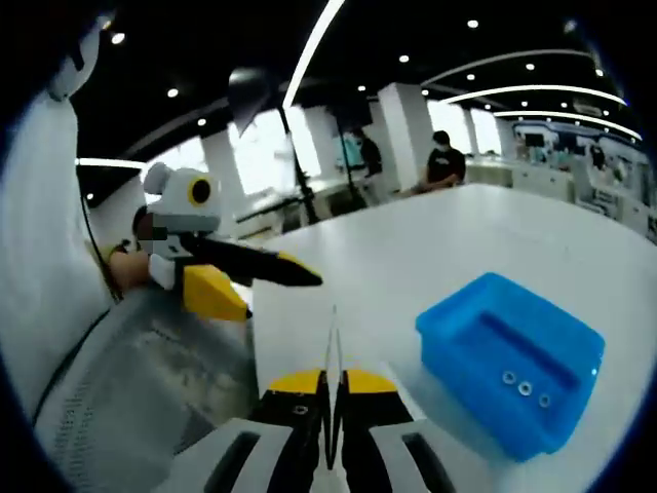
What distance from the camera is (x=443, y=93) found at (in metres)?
3.274

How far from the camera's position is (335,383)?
7.57 inches

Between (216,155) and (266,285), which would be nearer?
(266,285)

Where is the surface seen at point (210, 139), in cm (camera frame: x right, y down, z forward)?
(-225.0, -231.4, 312.9)

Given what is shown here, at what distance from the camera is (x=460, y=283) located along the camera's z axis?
0.921ft

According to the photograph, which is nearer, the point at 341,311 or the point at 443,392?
the point at 443,392

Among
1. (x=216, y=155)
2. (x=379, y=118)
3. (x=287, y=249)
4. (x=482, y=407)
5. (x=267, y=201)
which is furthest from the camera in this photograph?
(x=379, y=118)

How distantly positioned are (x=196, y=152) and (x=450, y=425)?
4.440 m

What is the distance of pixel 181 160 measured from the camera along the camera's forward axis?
299.9cm

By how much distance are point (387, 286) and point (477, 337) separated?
6.52 inches

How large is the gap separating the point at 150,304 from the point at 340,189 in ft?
6.849

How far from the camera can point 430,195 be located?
2.776ft

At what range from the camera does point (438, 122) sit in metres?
3.721

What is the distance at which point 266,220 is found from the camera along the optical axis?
12.674ft

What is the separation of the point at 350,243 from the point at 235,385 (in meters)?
0.404

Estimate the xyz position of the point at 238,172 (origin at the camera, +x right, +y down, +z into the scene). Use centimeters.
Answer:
(-170.9, -167.6, 350.9)

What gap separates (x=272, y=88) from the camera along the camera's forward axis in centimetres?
53.0
